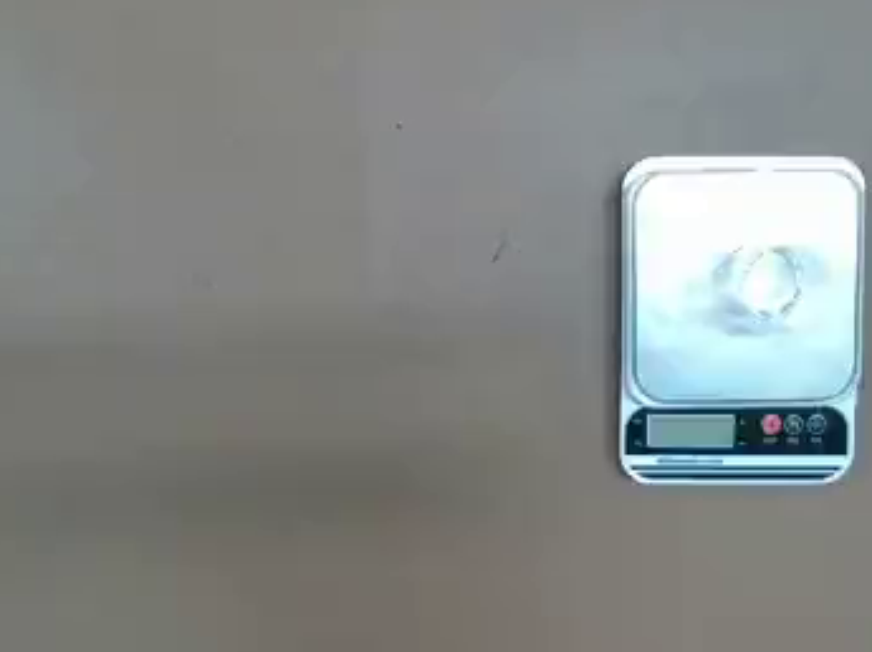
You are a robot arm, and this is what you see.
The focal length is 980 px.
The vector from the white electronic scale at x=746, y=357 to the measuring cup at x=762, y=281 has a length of 47 mm.
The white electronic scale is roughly 146 mm across.
